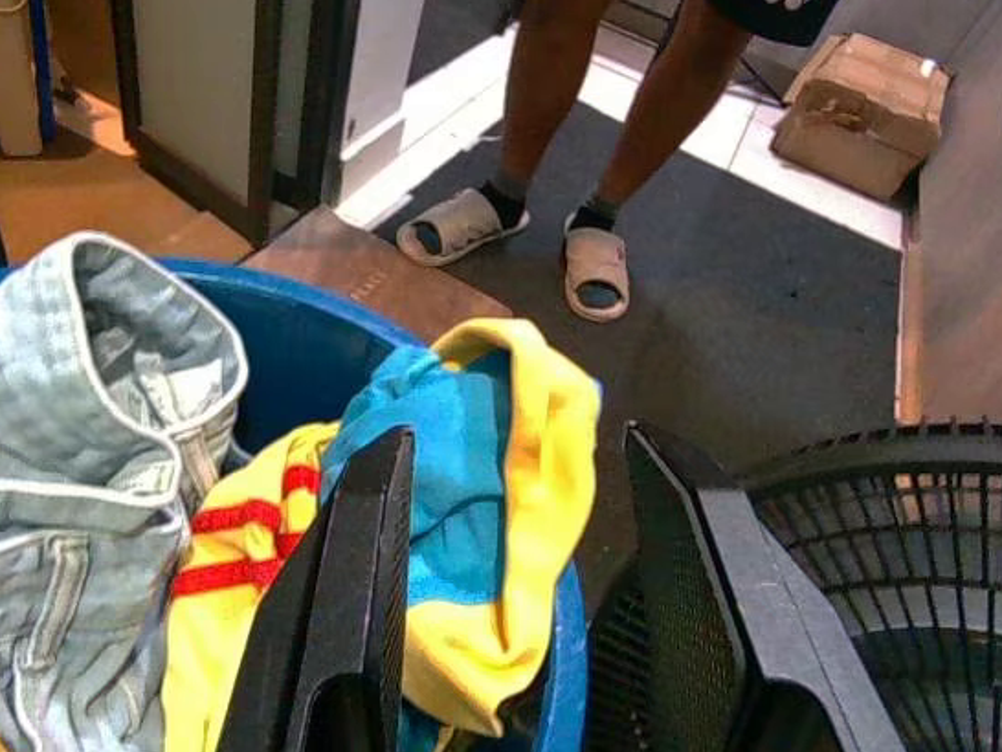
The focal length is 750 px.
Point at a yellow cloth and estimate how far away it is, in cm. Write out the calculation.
Location: (252, 516)
Edges: (163, 742), (287, 436)
Apparent size = √((287 − 163)² + (742 − 436)²) = 330 px
Real size ≈ 12.9 cm
Depth = focal length × real size / apparent size = 750 × 12.9 / 330 = 29.3 cm
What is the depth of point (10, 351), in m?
0.27
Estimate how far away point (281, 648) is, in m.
0.07
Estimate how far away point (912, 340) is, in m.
1.33
